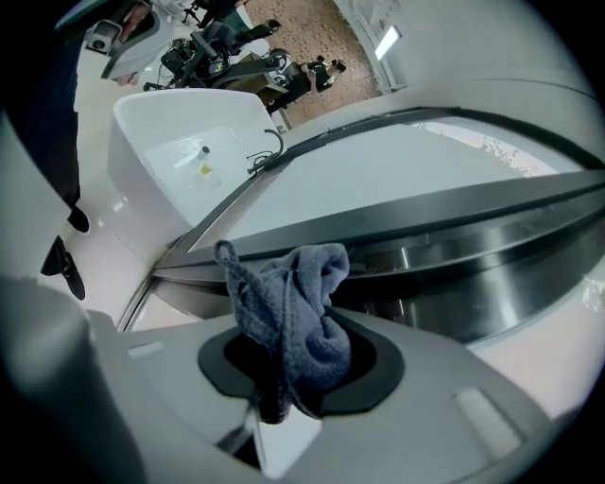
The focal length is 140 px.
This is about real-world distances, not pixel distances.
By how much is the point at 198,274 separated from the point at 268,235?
0.227 metres

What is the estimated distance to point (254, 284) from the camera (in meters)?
0.081

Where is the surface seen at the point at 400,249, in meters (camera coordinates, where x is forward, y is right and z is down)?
(0.147, 0.113, 0.013)

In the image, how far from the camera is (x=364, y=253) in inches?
6.55

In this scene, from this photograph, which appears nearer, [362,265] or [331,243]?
[362,265]

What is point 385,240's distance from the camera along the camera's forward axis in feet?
0.532

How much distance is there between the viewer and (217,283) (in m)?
0.253

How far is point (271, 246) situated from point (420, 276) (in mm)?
211

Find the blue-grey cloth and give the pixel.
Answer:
(295,312)

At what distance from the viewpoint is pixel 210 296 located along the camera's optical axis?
0.853 ft

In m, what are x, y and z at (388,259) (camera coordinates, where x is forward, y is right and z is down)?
(0.147, 0.096, 0.025)

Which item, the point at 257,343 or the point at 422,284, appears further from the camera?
the point at 422,284

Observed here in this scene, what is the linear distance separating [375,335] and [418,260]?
0.358 ft

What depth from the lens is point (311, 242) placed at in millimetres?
201

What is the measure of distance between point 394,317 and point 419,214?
0.128m

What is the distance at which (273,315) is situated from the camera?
0.075m

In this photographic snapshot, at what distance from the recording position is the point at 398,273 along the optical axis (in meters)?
0.131

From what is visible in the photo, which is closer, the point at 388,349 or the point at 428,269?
the point at 388,349
